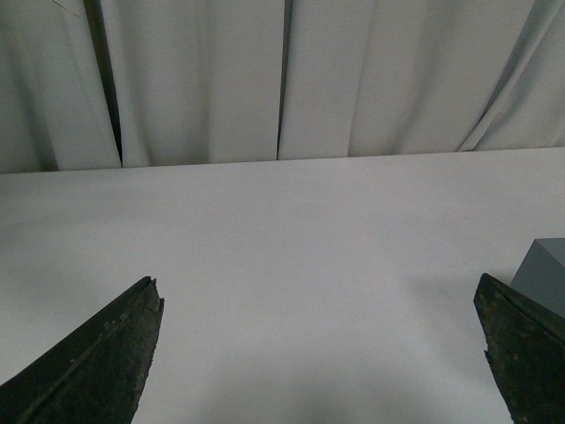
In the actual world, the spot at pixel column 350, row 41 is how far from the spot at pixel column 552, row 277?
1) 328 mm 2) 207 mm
1
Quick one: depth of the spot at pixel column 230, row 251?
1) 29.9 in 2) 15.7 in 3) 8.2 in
2
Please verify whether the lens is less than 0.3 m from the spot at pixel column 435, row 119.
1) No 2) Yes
1
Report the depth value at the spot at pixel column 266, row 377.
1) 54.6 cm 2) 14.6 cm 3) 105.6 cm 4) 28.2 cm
4
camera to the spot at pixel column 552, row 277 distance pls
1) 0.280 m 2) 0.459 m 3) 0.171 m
1
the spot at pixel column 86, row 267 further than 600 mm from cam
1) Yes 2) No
2
